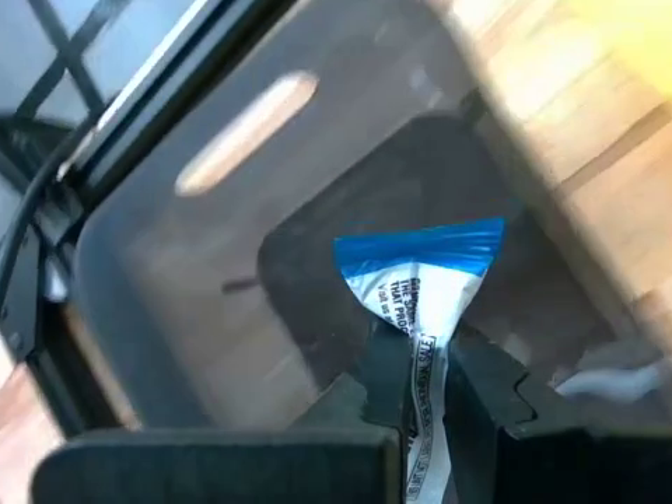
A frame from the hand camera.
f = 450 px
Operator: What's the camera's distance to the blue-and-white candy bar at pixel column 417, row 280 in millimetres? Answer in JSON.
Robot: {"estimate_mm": 91}
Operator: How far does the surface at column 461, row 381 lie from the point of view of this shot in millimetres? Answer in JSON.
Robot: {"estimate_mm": 72}
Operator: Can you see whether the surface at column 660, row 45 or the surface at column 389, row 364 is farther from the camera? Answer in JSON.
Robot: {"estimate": "surface at column 660, row 45"}
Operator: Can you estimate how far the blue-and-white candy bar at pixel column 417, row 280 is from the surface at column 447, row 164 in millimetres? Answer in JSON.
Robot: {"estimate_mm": 101}
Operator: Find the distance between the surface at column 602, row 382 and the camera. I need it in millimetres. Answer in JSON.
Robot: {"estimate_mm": 158}
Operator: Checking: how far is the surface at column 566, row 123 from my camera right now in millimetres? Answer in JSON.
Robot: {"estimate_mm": 161}
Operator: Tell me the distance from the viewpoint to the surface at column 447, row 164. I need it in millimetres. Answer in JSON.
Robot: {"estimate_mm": 179}
